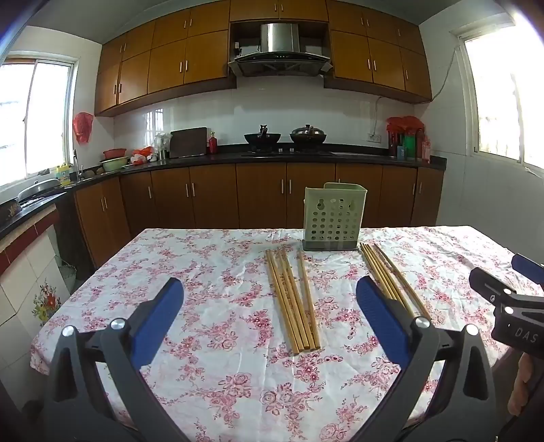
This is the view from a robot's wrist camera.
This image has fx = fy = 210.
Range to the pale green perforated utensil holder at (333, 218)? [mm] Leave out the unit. 429
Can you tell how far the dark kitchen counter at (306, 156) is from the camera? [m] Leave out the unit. 1.480
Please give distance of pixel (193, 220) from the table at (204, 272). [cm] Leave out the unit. 138.3
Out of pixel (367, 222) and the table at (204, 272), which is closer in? table at (204, 272)
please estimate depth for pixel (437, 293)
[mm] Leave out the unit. 276
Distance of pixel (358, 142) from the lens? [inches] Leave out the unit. 76.0
